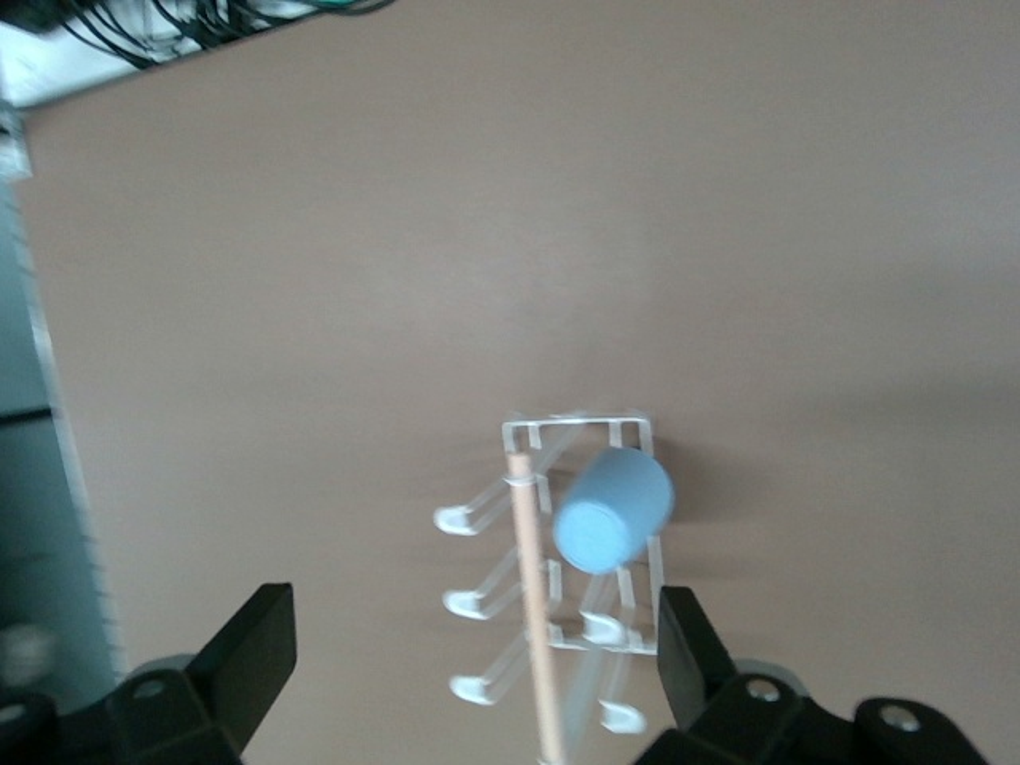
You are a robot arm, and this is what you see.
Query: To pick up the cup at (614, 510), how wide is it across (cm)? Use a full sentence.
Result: The cup at (614, 510) measures 7 cm across.
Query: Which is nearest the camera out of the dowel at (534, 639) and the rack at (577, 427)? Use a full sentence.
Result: Of the dowel at (534, 639) and the rack at (577, 427), the camera is closer to the dowel.
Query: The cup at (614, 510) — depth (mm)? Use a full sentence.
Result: The z-distance from the camera to the cup at (614, 510) is 416 mm.
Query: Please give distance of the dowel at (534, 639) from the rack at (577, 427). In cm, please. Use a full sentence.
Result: The distance separating the dowel at (534, 639) and the rack at (577, 427) is roughly 21 cm.
